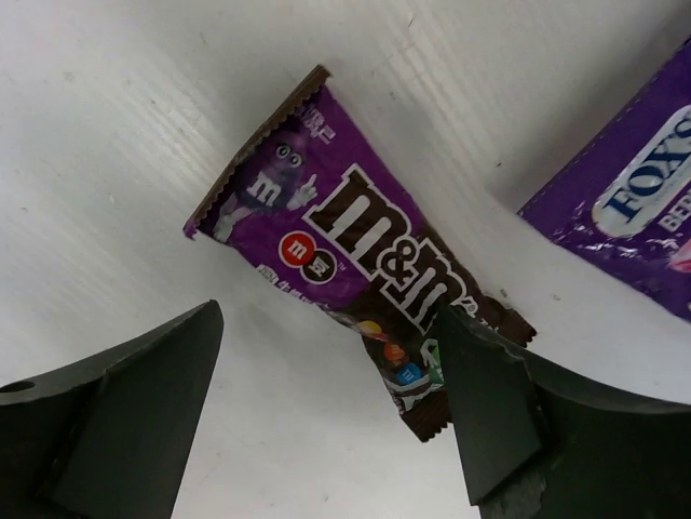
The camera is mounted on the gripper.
<question>what sideways move puts the gripper in line with the purple packet at 615,208? Report lengths in millimetres. Use signs: + is right.</question>
<answer>88</answer>
<question>what's the forward distance to the purple packet at 615,208 from the fingertips along the approach axis
Report lengths in millimetres.</question>
<answer>13</answer>
